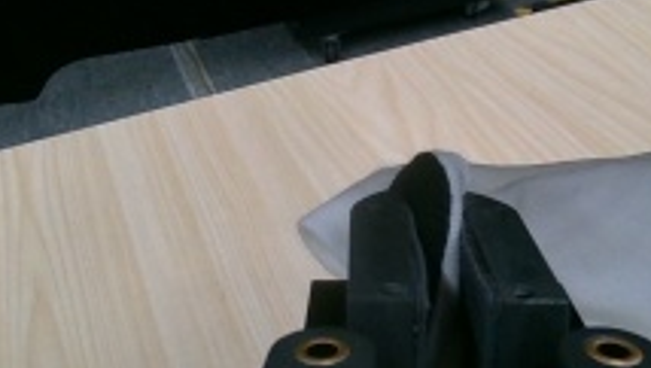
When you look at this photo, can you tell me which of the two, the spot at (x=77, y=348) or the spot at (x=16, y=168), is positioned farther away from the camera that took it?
the spot at (x=16, y=168)
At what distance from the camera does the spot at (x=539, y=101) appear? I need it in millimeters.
340 millimetres
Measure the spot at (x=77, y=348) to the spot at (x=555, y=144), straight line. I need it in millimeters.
228 millimetres
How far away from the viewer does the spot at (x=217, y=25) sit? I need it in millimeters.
1298 millimetres
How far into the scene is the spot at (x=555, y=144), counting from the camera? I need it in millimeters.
316 millimetres
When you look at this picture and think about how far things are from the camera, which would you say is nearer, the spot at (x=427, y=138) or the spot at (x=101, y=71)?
the spot at (x=427, y=138)
